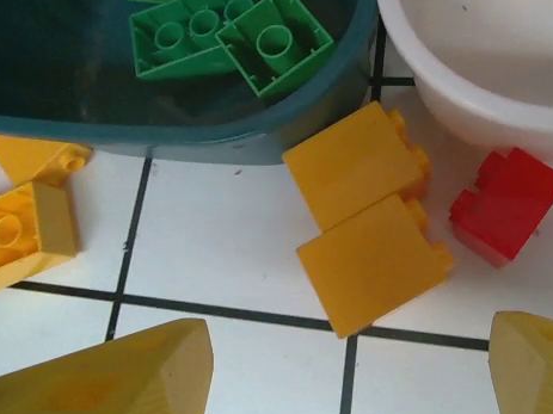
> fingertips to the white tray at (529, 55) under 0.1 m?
Nope
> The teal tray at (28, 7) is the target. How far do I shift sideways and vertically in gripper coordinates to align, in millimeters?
138 mm to the left / 44 mm up
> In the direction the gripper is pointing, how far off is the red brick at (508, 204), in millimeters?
Approx. 58 mm
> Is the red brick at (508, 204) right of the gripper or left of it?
Right
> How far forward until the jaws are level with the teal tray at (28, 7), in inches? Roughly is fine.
Approx. 6 in
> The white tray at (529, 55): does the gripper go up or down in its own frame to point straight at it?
Up
